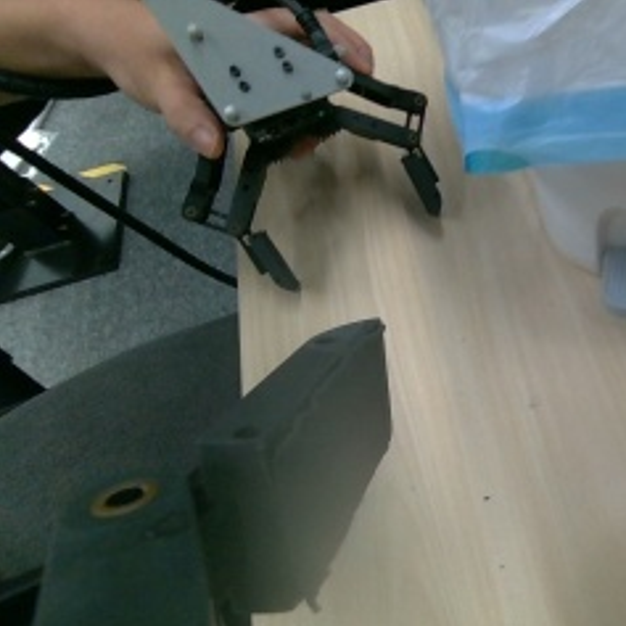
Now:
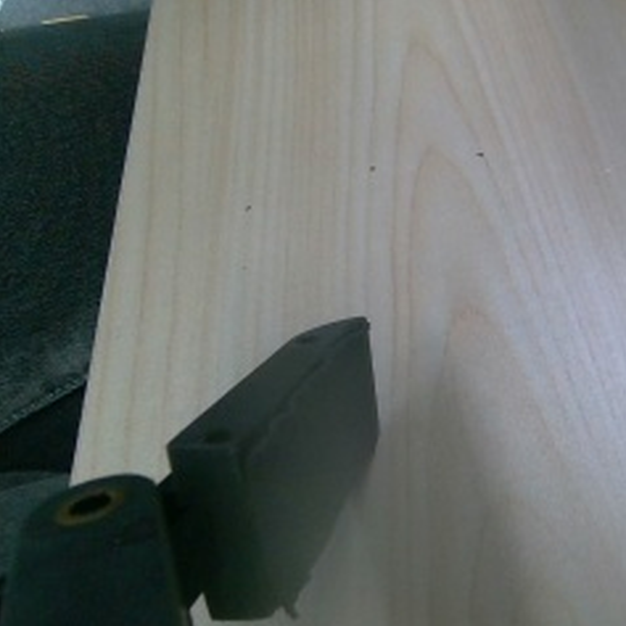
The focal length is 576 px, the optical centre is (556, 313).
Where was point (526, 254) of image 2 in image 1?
[434, 548]
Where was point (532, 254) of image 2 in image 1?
[436, 548]
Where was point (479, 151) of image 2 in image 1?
[411, 487]
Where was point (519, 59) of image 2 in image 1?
[430, 422]
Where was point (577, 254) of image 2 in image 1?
[456, 546]
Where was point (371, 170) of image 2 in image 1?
[361, 503]
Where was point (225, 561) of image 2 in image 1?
on the gripper
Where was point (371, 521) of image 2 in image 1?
out of view
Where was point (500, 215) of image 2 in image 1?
[422, 526]
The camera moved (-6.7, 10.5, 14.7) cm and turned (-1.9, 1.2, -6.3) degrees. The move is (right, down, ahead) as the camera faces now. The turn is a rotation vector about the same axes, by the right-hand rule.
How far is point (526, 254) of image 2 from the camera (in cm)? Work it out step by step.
In image 1: (434, 548)
Lens distortion: small
Corrected for the turn = (434, 548) rotated by (1.9, -1.2, 6.3) degrees = (399, 512)
Shift in y = 512 - 254 = 258 px
Pixels from centre = 512 - 313 = 199 px
Depth = (focal length * move down - pixels from centre * move ahead) / shift = (576 * 10.5 - 199 * 14.7) / 258 = (6048 - 2925.3) / 258 = 3122.7 / 258 = 12.1 cm
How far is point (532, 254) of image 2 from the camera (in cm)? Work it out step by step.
In image 1: (436, 548)
Lens distortion: small
Corrected for the turn = (436, 548) rotated by (1.9, -1.2, 6.3) degrees = (401, 512)
Shift in y = 512 - 254 = 258 px
Pixels from centre = 512 - 313 = 199 px
Depth = (focal length * move down - pixels from centre * move ahead) / shift = (576 * 10.5 - 199 * 14.7) / 258 = (6048 - 2925.3) / 258 = 3122.7 / 258 = 12.1 cm
